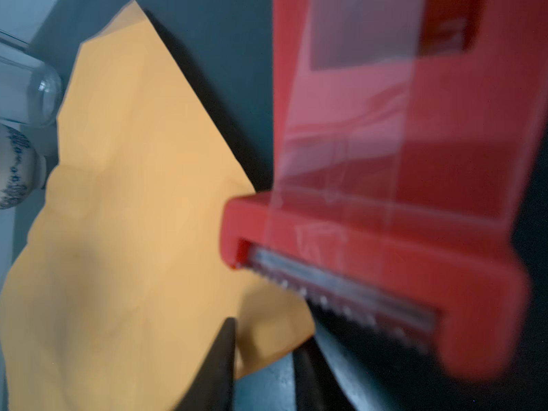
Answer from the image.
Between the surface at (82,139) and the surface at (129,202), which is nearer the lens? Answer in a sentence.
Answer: It looks like the surface at (129,202) is nearer.
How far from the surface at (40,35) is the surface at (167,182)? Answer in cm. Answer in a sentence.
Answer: That's roughly 52.2 centimetres.
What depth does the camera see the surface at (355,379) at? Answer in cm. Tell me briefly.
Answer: Approximately 9.8 centimetres.
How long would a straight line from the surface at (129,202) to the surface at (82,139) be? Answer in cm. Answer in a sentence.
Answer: I get 11.9 centimetres.
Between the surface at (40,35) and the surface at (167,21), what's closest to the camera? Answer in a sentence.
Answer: The surface at (167,21) is nearer.
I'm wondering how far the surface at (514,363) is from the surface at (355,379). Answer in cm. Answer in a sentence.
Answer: The distance is about 5.0 centimetres.
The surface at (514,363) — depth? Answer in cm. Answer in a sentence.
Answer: The surface at (514,363) sits about 7.6 centimetres away.
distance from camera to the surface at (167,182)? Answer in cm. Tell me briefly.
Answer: Roughly 13.9 centimetres.
